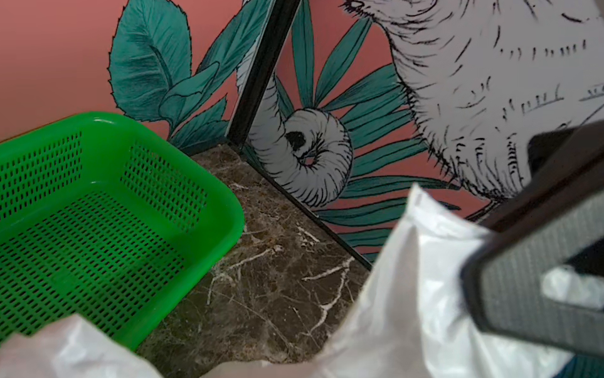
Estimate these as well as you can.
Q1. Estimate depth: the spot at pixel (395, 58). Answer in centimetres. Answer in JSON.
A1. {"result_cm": 68}

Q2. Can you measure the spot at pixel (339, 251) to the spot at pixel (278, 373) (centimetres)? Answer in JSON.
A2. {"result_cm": 59}

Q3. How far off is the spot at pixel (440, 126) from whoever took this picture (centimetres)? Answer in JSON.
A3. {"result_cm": 67}

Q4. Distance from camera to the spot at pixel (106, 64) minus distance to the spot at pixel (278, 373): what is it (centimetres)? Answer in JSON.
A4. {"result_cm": 39}

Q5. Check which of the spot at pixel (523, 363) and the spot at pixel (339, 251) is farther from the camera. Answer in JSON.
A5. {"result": "spot at pixel (339, 251)"}

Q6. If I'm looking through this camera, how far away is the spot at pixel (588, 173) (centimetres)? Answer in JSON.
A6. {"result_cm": 12}

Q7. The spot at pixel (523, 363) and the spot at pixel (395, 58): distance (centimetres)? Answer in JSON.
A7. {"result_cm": 61}

